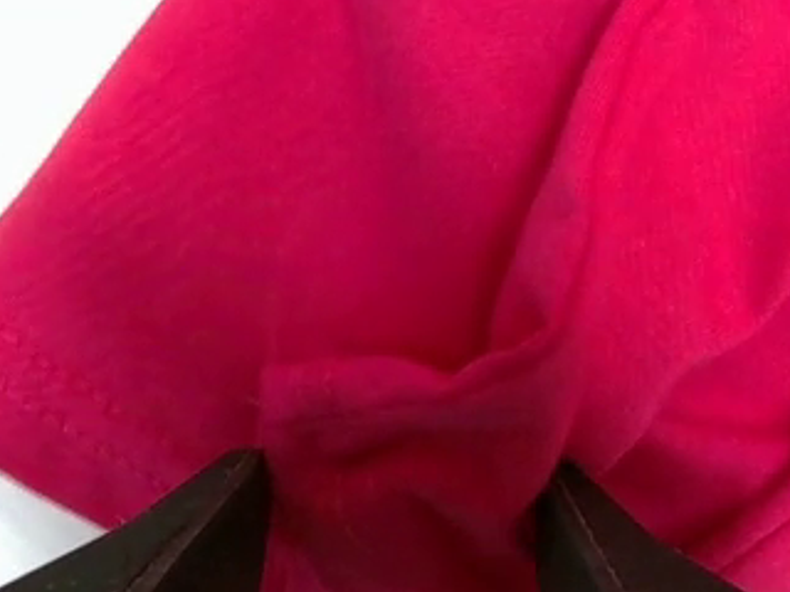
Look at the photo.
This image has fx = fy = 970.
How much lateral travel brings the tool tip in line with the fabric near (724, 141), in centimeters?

4.6 centimeters right

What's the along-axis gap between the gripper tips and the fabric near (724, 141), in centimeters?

2.9 centimeters

